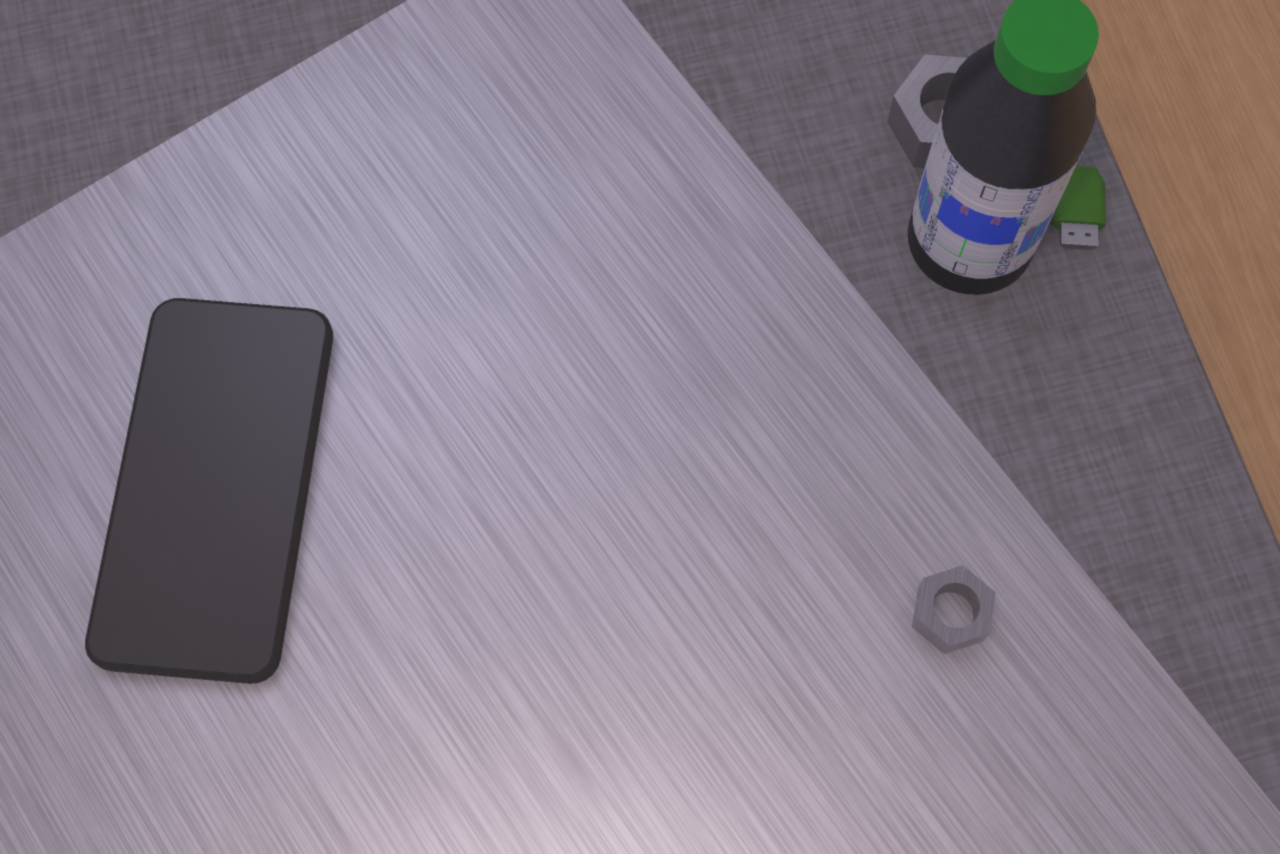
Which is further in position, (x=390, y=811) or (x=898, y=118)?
(x=898, y=118)

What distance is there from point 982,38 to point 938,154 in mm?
124

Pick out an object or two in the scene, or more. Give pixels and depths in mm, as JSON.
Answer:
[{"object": "plug", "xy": [1081, 210], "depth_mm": 669}, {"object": "nut", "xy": [962, 587], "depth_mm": 617}]

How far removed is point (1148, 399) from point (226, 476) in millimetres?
341

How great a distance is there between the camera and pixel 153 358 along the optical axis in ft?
2.136

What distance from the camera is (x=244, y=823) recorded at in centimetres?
60.1

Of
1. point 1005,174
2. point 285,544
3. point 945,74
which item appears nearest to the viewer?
point 1005,174

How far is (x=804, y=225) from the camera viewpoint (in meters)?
0.677

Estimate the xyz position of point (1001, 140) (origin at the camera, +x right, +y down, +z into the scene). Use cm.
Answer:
(11.7, -9.3, 56.7)

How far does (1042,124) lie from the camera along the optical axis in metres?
0.559

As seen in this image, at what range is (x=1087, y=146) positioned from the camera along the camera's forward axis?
688 mm

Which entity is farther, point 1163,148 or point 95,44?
point 1163,148

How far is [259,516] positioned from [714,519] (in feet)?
0.539

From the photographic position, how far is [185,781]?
606 millimetres

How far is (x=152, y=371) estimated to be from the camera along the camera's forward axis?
25.56 inches

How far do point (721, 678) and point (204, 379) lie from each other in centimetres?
22.0

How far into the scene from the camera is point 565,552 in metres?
0.633

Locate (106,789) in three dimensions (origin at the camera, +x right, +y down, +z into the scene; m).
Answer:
(-0.185, 0.125, 0.605)
